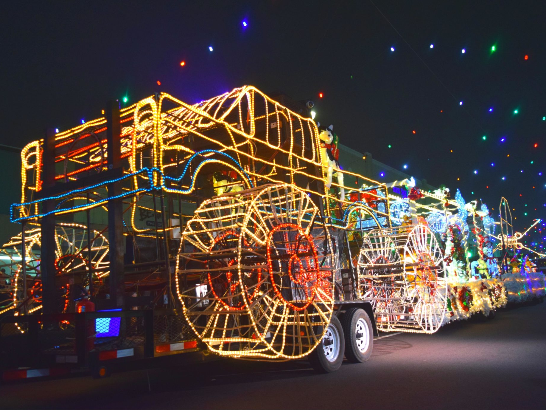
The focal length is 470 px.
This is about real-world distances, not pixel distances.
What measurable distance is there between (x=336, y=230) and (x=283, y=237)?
8.41 ft

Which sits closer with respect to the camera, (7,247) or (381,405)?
(381,405)

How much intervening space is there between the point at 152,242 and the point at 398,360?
193 inches

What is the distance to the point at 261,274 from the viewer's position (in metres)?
7.17

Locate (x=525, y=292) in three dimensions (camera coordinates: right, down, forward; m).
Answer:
(10.89, 3.75, 20.22)

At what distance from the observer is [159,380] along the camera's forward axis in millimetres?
7639

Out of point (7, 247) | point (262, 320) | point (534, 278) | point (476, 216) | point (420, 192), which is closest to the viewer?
point (262, 320)

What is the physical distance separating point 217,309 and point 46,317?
2.42 metres

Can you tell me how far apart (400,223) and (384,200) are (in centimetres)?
152

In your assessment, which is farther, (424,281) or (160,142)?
(424,281)

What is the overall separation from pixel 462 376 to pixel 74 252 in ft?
22.6

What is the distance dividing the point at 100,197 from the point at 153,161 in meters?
3.11

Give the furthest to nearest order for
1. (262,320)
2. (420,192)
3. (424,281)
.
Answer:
(420,192), (424,281), (262,320)

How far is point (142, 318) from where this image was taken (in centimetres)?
558

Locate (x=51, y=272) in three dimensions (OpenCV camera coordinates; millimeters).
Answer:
(-3063, 926, 6444)

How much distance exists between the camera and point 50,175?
6.86 meters

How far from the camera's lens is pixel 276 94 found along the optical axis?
31.5ft

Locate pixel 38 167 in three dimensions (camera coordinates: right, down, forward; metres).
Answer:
(-3.75, -0.60, 7.45)

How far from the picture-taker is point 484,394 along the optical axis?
535 cm

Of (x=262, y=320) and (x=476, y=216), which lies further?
(x=476, y=216)

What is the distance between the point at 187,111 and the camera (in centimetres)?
764

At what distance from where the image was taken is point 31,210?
756 centimetres

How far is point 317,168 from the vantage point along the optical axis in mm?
9270
